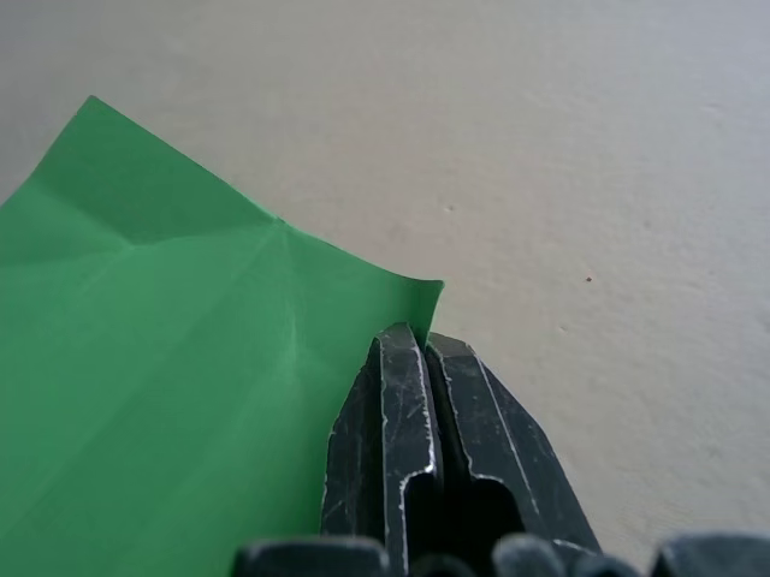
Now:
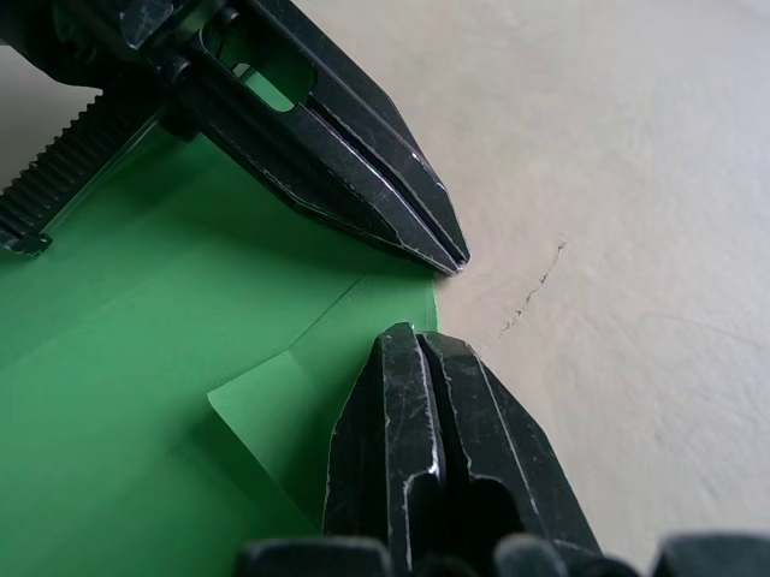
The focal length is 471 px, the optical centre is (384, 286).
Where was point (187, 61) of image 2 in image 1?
out of view
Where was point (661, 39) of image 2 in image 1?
[298, 21]
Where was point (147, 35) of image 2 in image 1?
out of view
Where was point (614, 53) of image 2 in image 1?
[263, 46]
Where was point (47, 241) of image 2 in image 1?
out of view
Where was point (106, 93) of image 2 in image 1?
out of view
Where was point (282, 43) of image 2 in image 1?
out of view
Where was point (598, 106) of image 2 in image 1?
[248, 87]
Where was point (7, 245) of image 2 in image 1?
out of view
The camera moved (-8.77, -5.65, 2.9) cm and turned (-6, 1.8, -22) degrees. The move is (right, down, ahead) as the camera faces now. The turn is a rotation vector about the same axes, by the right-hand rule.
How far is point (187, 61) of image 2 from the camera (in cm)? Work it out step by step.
In image 1: out of view, so can't triangulate
Estimated depth ≈ 9.5 cm
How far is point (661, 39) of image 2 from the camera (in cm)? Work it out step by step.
In image 1: (298, 21)
Lens distortion: small
Without the rotation = (298, 21) rotated by (6, -1.8, 22) degrees = (400, -65)
Shift in x = 400 - 661 = -261 px
Pixels from centre = 400 - 384 = 16 px
Depth = (focal length * move right - pixels from centre * move ahead) / shift = (471 * (-8.77) - 16 * 2.9) / (-261) = (-4130.67 - 46.4) / (-261) = -4177.07 / (-261) = 16.0 cm
